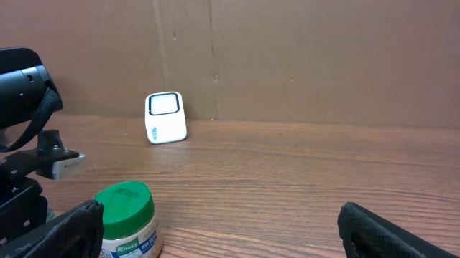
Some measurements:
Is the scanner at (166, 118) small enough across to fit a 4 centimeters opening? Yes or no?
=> no
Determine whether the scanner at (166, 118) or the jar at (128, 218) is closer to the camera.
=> the jar
